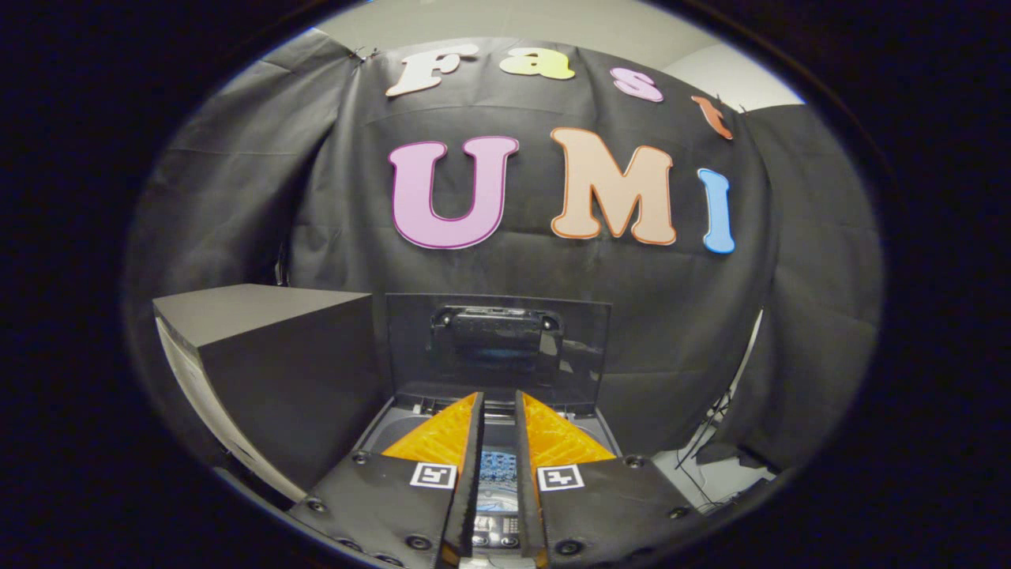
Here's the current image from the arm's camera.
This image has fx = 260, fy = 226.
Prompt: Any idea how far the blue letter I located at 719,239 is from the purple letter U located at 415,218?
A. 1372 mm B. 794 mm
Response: B

